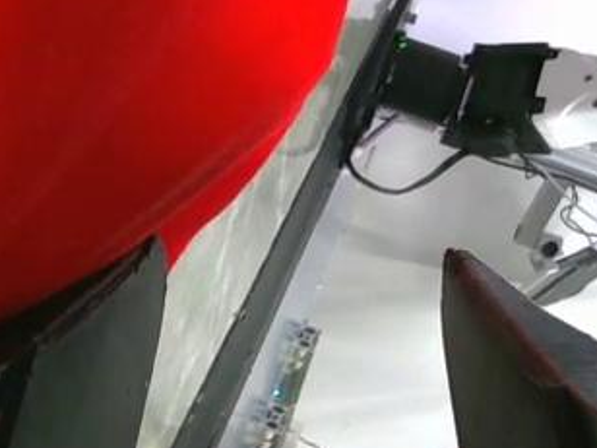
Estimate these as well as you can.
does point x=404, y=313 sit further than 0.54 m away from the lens Yes.
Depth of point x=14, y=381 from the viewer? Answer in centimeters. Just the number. 8
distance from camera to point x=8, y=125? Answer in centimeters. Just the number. 9
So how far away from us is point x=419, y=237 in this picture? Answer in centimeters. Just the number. 123
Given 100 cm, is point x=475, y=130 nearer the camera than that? Yes.
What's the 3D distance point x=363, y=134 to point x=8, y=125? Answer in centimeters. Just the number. 53
